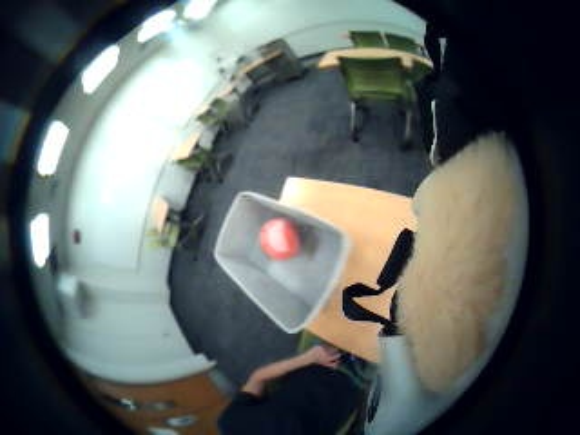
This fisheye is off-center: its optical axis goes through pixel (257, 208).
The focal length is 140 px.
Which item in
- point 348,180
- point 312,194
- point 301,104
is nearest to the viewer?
point 312,194

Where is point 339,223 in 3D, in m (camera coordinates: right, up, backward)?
(0.246, -0.047, -0.383)

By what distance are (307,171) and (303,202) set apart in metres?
0.908

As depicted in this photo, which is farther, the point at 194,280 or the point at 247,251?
the point at 194,280

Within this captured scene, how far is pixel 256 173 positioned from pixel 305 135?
726mm

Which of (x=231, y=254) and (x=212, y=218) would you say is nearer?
(x=231, y=254)

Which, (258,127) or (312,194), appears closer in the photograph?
(312,194)

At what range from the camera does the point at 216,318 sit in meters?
1.462

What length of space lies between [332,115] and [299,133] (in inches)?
17.13

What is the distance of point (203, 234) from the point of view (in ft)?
6.679

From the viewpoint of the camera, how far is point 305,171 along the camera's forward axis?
1283 mm

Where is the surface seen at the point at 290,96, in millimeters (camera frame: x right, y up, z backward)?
(520, 1746, -1800)

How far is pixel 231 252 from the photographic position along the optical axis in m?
0.477

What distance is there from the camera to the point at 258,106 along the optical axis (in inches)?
88.59

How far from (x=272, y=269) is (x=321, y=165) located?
108.2 centimetres

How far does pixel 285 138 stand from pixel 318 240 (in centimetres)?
151.1

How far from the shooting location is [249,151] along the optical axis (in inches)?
75.84

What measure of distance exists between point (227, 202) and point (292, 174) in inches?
37.45

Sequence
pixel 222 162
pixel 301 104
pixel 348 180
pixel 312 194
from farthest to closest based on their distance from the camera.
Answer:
pixel 222 162 → pixel 301 104 → pixel 348 180 → pixel 312 194

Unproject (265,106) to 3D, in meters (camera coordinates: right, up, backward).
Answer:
(0.137, 1.786, -2.110)

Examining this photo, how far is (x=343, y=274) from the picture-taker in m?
0.329

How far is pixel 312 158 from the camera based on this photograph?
1.273 m

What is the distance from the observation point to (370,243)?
312 mm
